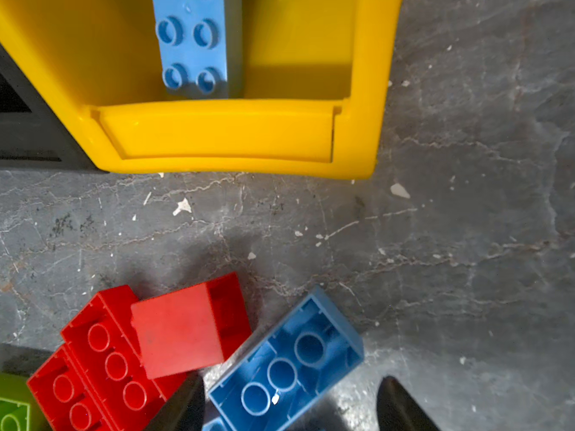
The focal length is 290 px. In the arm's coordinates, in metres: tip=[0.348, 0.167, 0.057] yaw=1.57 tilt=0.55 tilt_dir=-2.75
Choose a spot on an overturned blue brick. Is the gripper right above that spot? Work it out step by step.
Overturned blue brick: at (285, 372)
Spot straight below the gripper: (303, 356)
Error right in the image ≈ -0.008 m
Error up in the image ≈ -0.008 m
Image right, in the arm's axes = (cos(yaw), sin(yaw)) = (cos(1.57), sin(1.57)) = (0.001, 1.000)
Image up, in the arm's axes = (-sin(yaw), cos(yaw)) = (-1.000, 0.001)
Move = error right · image right + error up · image up = -0.008 · (0.001, 1.000) + (-0.008) · (-1.000, 0.001) = (0.008, -0.008) m
Target = tip + move = (0.348, 0.167) + (0.008, -0.008) = (0.356, 0.159) m
Length of the move = √(0.008² + (-0.008)²) = 0.011 m
Lined up (within 0.02 m)? 0.011 < 0.02, so yes
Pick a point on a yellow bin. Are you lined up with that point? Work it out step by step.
Yellow bin: at (219, 132)
Spot straight below the gripper: (303, 356)
Error right in the image ≈ -0.027 m
Error up in the image ≈ 0.083 m
Image right, in the arm's axes = (cos(yaw), sin(yaw)) = (cos(1.57), sin(1.57)) = (0.001, 1.000)
Image up, in the arm's axes = (-sin(yaw), cos(yaw)) = (-1.000, 0.001)
Move = error right · image right + error up · image up = -0.027 · (0.001, 1.000) + 0.083 · (-1.000, 0.001) = (-0.083, -0.027) m
Target = tip + move = (0.348, 0.167) + (-0.083, -0.027) = (0.265, 0.140) m
Length of the move = √((-0.083)² + (-0.027)²) = 0.087 m
Lined up (within 0.02 m)? 0.087 ≥ 0.02, so no
